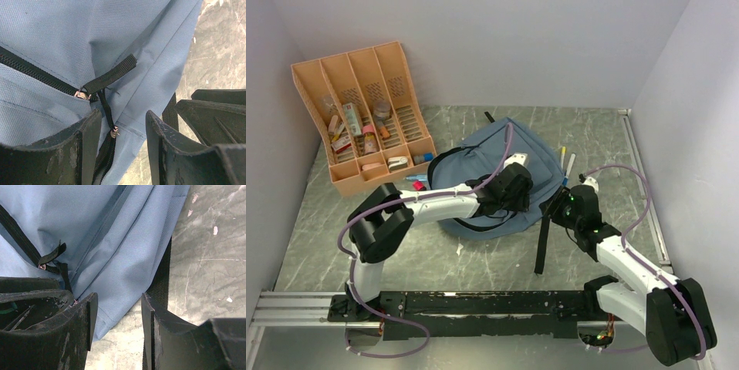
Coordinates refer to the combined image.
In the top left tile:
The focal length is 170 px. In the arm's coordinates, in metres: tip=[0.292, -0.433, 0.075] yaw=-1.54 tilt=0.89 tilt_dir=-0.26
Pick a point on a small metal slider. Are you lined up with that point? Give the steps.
Small metal slider: at (114, 132)
Where the gripper would land if it went straight down: (117, 109)
Error right in the picture ≈ -0.003 m
Error up in the picture ≈ -0.023 m
Picture right, in the arm's axes = (cos(yaw), sin(yaw)) = (cos(-1.54), sin(-1.54)) = (0.031, -1.000)
Picture up, in the arm's axes = (-sin(yaw), cos(yaw)) = (1.000, 0.031)
Move = error right × picture right + error up × picture up = -0.003 × (0.031, -1.000) + (-0.023) × (1.000, 0.031) = (-0.023, 0.002) m
Target = tip + move = (0.292, -0.433) + (-0.023, 0.002) = (0.269, -0.431) m
Distance to move = √((-0.023)² + 0.002²) = 0.023 m
Lined up (within 0.02 m)? 0.023 ≥ 0.02, so no
